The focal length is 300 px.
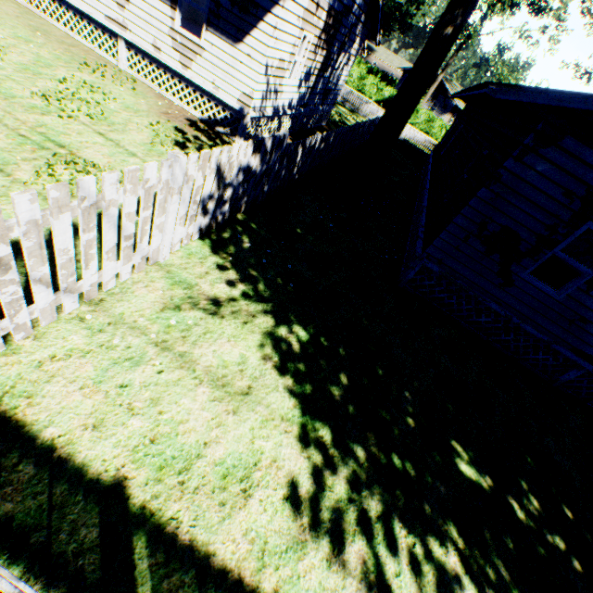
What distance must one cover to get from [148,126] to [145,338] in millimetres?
7332

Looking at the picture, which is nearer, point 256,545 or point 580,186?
point 256,545

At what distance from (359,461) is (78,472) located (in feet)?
11.2

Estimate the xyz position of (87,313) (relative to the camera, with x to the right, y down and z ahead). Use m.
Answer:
(-2.88, 0.24, 4.09)

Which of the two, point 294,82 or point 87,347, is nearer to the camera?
point 87,347

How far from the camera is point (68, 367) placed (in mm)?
3555

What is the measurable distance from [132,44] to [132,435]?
1258cm

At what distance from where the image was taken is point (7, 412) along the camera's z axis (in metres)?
3.05

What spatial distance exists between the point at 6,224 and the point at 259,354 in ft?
11.0

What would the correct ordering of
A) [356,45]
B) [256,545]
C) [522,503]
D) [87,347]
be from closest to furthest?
1. [256,545]
2. [87,347]
3. [522,503]
4. [356,45]

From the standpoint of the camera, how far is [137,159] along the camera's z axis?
7.16 metres

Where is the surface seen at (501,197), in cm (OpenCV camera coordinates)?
(444, -214, 642)

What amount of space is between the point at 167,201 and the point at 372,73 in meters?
57.1

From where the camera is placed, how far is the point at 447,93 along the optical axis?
141 feet

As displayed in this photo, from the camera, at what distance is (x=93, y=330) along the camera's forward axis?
13.0ft

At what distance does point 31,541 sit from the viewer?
2.54 meters

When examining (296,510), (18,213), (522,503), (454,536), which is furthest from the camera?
(522,503)

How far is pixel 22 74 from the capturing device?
7.59 m

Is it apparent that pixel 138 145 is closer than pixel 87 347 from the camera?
No

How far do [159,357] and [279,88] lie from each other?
10.5m

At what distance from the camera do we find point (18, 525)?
8.45 ft

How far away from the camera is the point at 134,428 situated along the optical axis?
3.42 m

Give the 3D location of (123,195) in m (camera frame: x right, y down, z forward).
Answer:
(-2.10, -1.22, 3.61)
